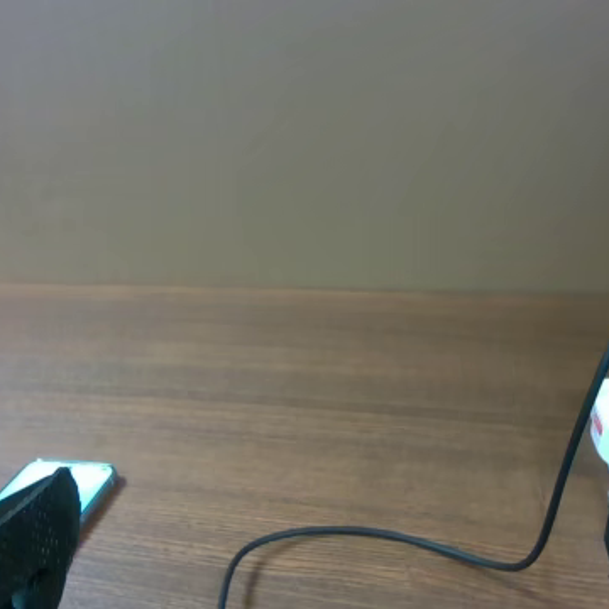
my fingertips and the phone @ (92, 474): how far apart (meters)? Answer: 0.331 m from the fingertips.
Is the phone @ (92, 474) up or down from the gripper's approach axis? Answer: It's down in the gripper's frame.
